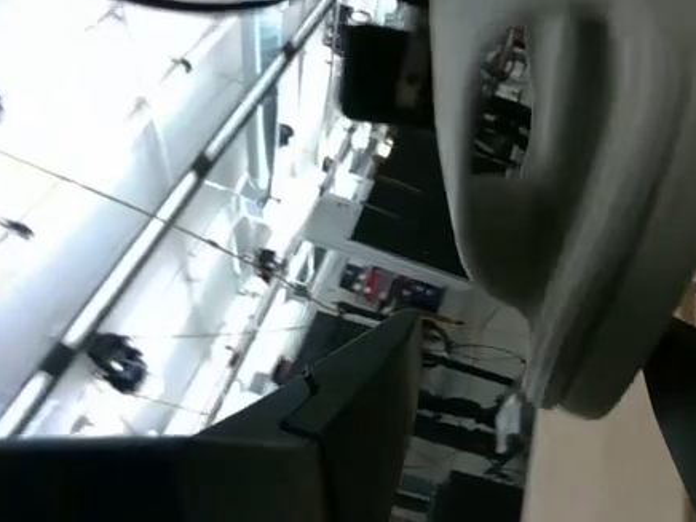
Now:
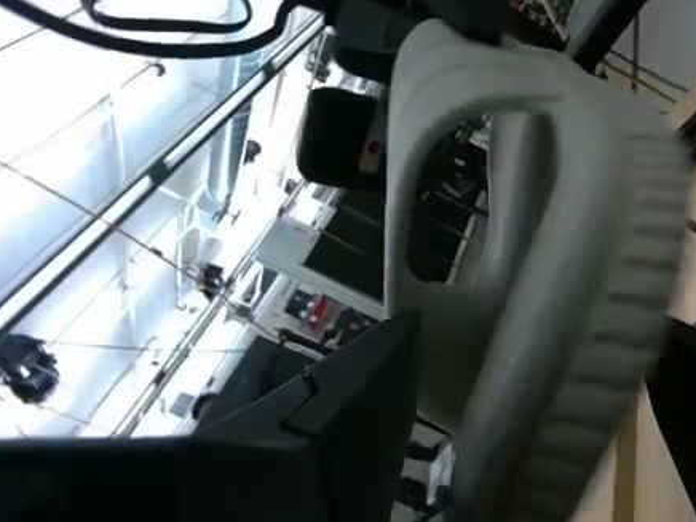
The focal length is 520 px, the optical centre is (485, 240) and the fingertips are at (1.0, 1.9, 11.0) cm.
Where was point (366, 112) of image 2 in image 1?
[397, 47]
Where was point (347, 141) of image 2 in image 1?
[382, 77]
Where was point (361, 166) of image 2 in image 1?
[399, 102]
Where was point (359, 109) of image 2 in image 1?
[390, 44]
